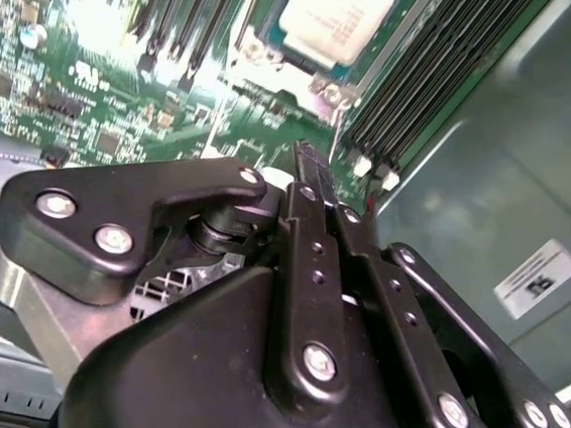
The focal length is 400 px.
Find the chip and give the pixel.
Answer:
[338, 10]

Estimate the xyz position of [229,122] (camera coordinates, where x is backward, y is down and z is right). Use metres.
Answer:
(-0.218, -0.050, -0.031)

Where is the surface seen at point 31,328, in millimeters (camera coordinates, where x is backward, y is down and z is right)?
(-70, 21, -46)

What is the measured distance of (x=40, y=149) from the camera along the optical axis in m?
0.232

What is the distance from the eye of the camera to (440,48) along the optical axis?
200 mm

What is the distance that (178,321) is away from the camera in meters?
0.067

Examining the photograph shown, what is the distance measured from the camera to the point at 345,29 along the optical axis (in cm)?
18.5

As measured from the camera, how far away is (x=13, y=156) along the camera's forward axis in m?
0.234

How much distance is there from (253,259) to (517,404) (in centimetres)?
7.1

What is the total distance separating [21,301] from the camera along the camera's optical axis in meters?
0.071

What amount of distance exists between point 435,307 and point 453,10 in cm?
15.2

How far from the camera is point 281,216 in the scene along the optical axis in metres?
0.114

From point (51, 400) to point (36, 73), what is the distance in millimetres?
181

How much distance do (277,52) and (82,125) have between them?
0.373 feet

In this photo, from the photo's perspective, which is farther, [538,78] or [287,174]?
[538,78]

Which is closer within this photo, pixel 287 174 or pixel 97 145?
pixel 287 174

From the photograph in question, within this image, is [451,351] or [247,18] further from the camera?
[247,18]

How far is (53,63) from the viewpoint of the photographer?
0.627ft
